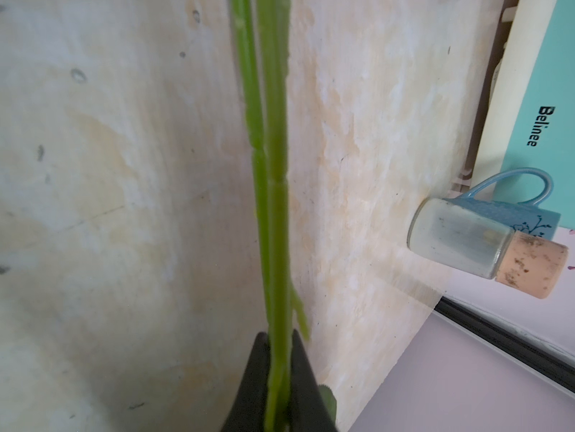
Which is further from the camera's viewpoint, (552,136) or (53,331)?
(552,136)

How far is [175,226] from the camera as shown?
0.312ft

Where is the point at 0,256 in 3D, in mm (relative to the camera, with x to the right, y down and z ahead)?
(-80, 10, 64)

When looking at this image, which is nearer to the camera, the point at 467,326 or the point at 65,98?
the point at 65,98

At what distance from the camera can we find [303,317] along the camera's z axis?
0.184 m

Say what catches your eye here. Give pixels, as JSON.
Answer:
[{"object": "bouquet", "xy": [275, 188]}]

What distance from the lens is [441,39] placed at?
0.634ft

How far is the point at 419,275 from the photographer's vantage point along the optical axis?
37.5 cm

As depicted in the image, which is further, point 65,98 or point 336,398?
point 336,398

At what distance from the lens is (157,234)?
9.1 cm

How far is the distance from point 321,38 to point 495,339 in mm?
725

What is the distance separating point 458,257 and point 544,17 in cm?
23.0

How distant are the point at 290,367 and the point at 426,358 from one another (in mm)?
619

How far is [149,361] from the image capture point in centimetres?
10.6

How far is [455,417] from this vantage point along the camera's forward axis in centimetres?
47.0

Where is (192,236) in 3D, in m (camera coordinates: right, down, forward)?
(-0.041, 0.008, 0.101)

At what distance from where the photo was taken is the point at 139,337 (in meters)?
0.100
